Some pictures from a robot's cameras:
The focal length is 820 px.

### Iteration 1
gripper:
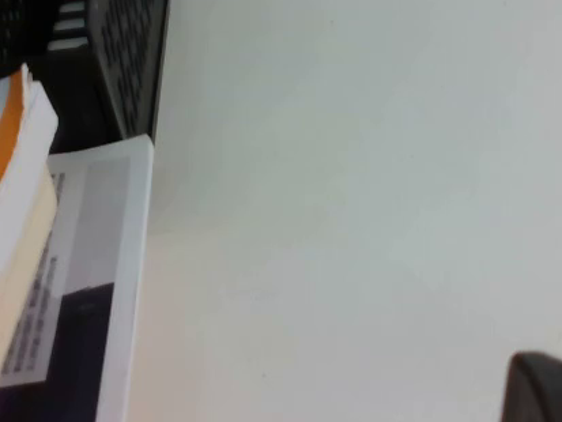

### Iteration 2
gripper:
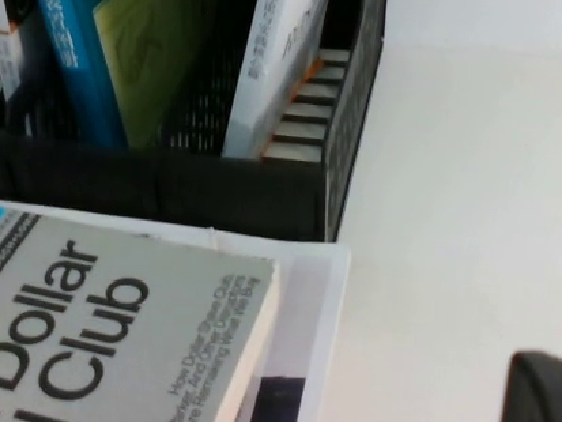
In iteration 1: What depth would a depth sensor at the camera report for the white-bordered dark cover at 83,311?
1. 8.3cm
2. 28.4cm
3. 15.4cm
2

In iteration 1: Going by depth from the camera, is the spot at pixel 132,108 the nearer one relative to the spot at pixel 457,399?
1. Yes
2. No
2


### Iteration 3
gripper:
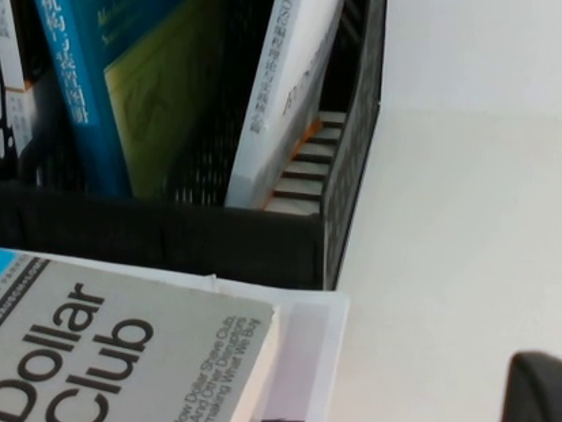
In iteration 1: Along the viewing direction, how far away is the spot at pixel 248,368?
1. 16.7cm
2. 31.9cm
2

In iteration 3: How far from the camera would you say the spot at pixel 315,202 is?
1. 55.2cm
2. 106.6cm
1

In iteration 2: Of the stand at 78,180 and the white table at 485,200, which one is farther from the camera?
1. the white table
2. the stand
1

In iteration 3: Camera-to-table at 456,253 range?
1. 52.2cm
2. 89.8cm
1

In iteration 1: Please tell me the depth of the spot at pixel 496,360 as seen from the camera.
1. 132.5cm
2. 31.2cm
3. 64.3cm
2

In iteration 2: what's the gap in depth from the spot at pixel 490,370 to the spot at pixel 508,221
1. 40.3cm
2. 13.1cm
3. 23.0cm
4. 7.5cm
4

